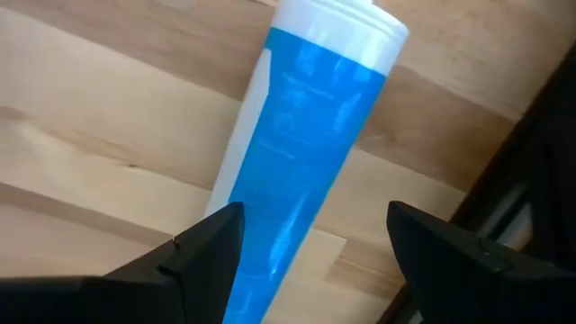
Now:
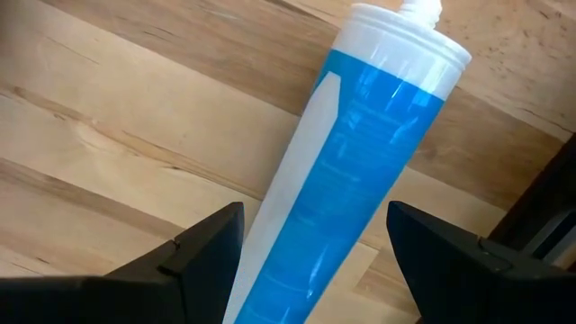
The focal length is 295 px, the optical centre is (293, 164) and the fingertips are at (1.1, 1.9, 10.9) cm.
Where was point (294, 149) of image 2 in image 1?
[233, 134]
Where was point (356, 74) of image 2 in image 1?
[294, 50]
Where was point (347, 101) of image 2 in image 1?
[285, 82]
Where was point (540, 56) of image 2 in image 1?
[487, 38]
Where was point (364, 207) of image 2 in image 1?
[313, 190]
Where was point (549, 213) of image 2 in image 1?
[502, 194]
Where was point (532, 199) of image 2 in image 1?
[488, 179]
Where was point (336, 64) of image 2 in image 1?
[273, 41]
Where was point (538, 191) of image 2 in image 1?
[493, 171]
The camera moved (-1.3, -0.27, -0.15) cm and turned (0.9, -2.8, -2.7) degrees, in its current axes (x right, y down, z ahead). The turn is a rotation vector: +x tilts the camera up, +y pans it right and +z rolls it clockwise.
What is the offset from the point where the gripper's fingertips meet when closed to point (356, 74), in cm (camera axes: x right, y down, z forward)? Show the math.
Match in image 1: (294, 50)
Lens distortion: small
Without the rotation = (294, 50) rotated by (-0.9, 2.8, 2.7) degrees = (314, 56)
Shift in x = 314 - 356 = -42 px
Pixels from centre = 314 - 293 = 21 px
Depth = (focal length × move right - pixels from centre × move ahead) / shift = (295 × (-1.3) - 21 × (-0.15)) / (-42) = (-383.5 - (-3.15)) / (-42) = -380.35 / (-42) = 9.1 cm
Right of the camera = (x - centre x) × depth / focal length = (356 - 293) × 9.1 / 295 = 1.9 cm
Down from the camera = (y - centre y) × depth / focal length = (74 - 164) × 9.1 / 295 = -2.8 cm
From the fingertips = (right, down, depth) - fingertips = (1.9, -2.8, 9.1) - (1.1, 1.9, 10.9) = (0.8, -4.7, -1.8) cm
Would closing now pinch that exact spot? no
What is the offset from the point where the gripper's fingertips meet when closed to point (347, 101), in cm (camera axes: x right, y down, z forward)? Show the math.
Match in image 1: (285, 82)
Lens distortion: small
Without the rotation = (285, 82) rotated by (-0.9, 2.8, 2.7) degrees = (303, 87)
Shift in x = 303 - 347 = -44 px
Pixels from centre = 303 - 293 = 10 px
Depth = (focal length × move right - pixels from centre × move ahead) / shift = (295 × (-1.3) - 10 × (-0.15)) / (-44) = (-383.5 - (-1.5)) / (-44) = -382 / (-44) = 8.7 cm
Right of the camera = (x - centre x) × depth / focal length = (347 - 293) × 8.7 / 295 = 1.6 cm
Down from the camera = (y - centre y) × depth / focal length = (101 - 164) × 8.7 / 295 = -1.9 cm
From the fingertips = (right, down, depth) - fingertips = (1.6, -1.9, 8.7) - (1.1, 1.9, 10.9) = (0.5, -3.8, -2.2) cm
Would closing now pinch that exact spot? no
